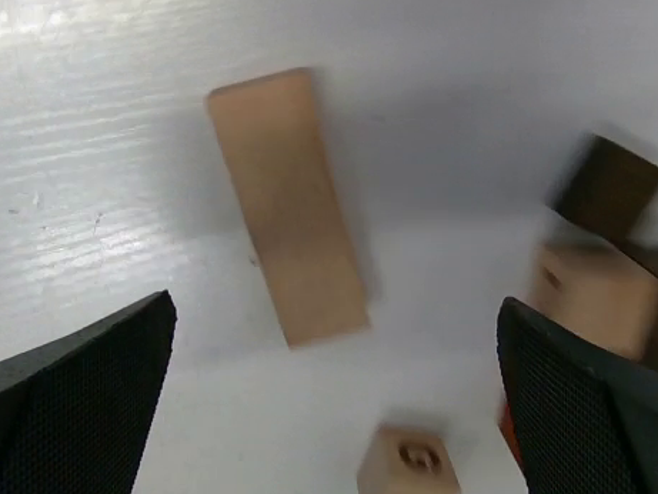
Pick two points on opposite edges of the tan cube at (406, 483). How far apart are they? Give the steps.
True span ≈ 4.3 cm
Edges: (359, 477), (460, 491)
Span in pixels = sqrt((460 - 359)^2 + (491 - 477)^2) = 102 px
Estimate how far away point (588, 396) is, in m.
0.088
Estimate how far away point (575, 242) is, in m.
0.212
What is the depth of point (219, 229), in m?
0.194
